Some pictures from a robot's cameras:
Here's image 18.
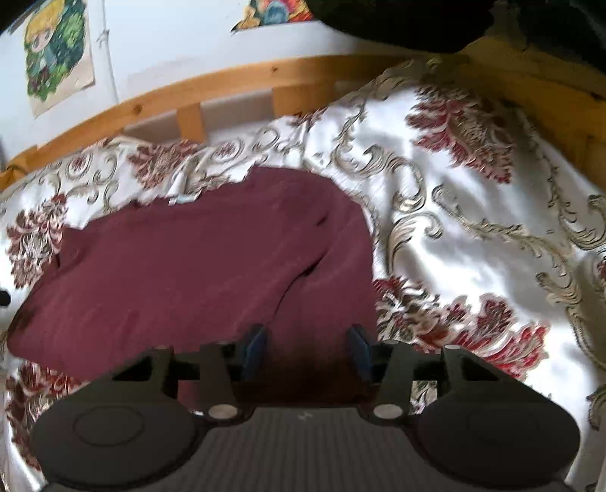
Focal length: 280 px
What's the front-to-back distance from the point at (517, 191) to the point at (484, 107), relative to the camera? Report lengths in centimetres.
around 4.6 centimeters
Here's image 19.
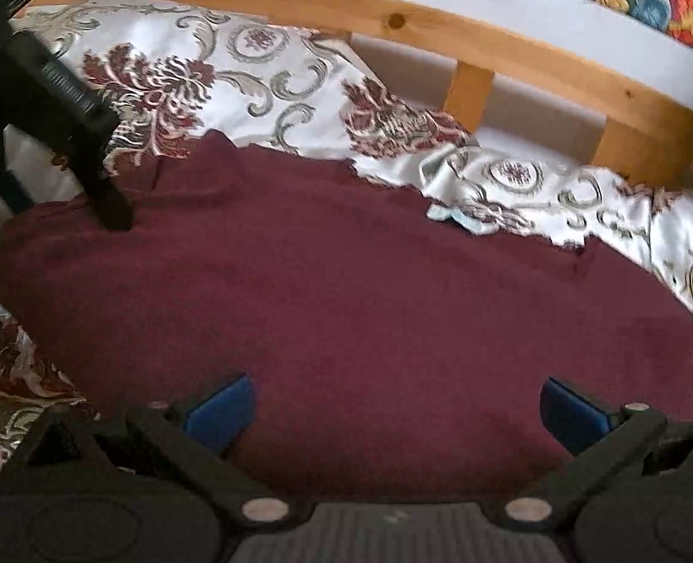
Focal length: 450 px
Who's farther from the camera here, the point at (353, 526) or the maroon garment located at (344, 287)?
the maroon garment located at (344, 287)
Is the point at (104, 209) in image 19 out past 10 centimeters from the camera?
yes
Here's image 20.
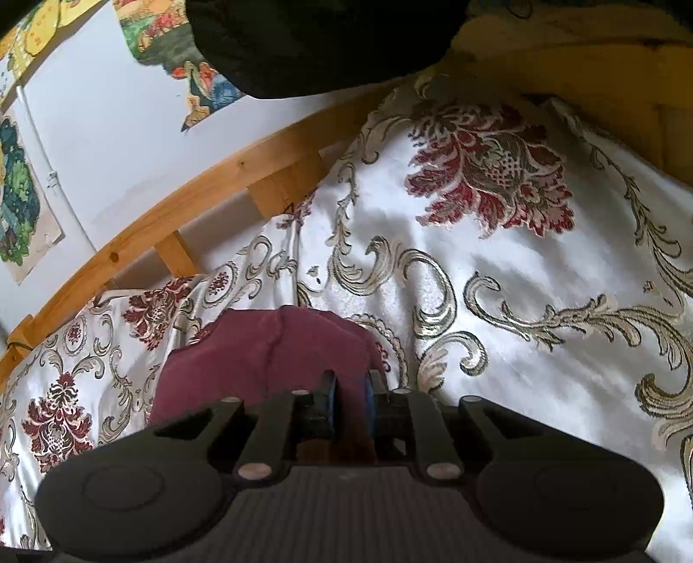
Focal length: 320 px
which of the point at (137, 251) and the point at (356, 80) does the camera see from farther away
the point at (137, 251)
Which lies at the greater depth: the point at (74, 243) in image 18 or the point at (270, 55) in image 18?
the point at (270, 55) in image 18
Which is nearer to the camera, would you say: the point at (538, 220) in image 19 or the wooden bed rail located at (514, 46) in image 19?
the point at (538, 220) in image 19
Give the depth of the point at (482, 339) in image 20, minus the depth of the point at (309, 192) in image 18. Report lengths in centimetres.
-10.0 centimeters
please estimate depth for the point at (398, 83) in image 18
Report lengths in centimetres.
around 33.2 centimeters
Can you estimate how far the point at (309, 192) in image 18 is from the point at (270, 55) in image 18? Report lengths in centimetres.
around 39.0 centimeters
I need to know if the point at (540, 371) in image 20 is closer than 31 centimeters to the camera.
yes
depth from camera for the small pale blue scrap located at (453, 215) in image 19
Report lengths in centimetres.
around 31.2 centimeters
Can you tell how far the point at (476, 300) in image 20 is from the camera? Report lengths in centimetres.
around 19.4 centimeters
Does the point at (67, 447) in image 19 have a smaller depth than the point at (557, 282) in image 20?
yes
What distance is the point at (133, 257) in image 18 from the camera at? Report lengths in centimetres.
around 26.7 centimeters
